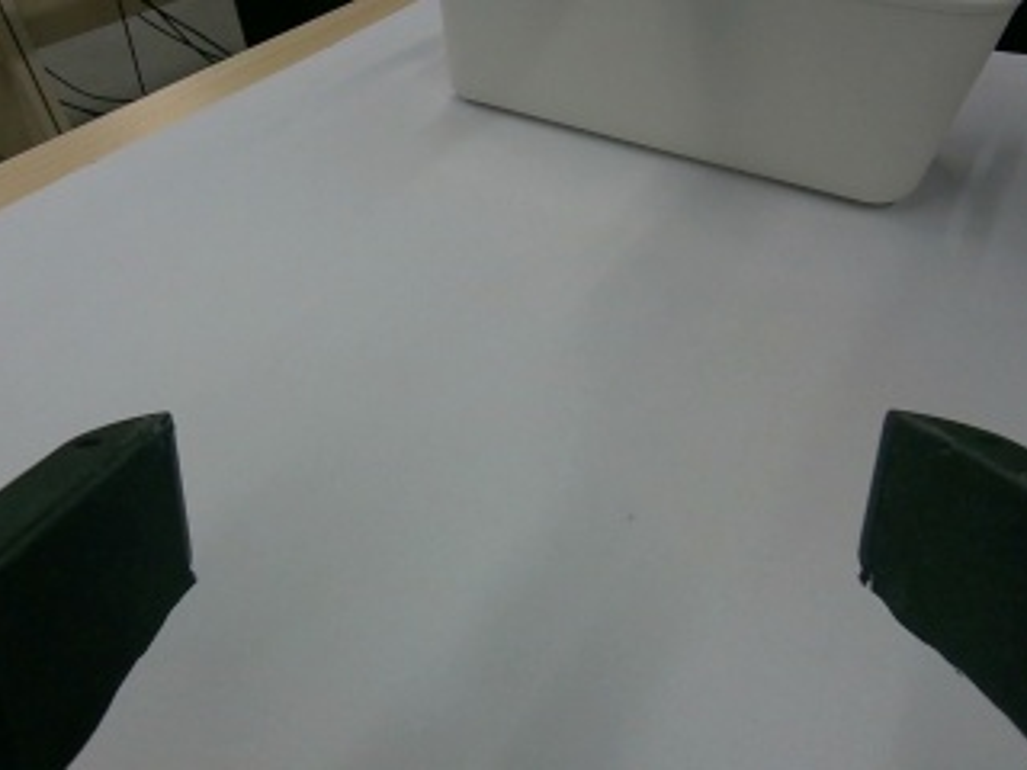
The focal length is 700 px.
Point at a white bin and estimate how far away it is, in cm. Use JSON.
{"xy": [807, 91], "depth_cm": 31.5}
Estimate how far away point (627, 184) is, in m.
0.366
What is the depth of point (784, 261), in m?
0.316
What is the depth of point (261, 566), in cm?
21.4
